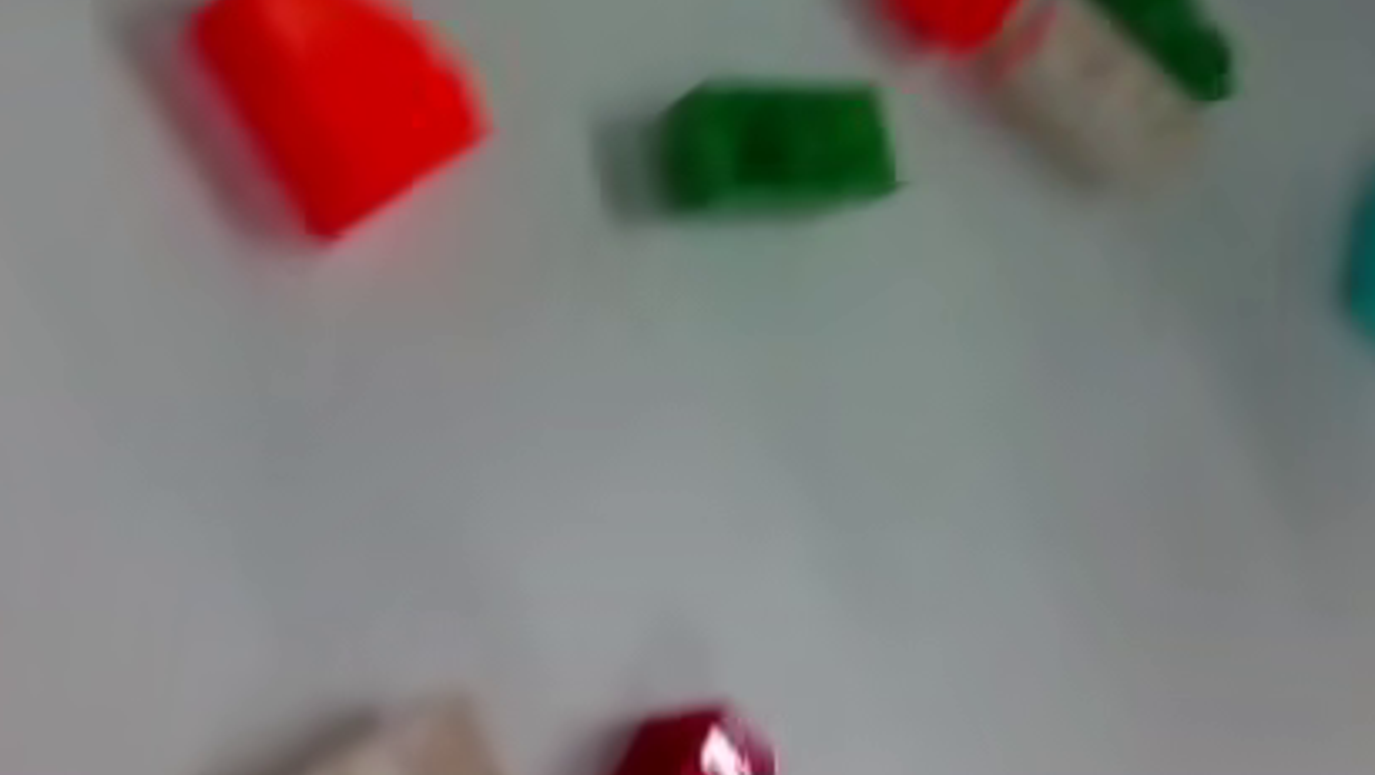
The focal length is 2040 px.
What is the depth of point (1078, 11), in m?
0.32
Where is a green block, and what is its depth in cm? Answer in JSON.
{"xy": [746, 149], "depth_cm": 27.9}
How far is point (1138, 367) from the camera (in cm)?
31.4
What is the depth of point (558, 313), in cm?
26.4
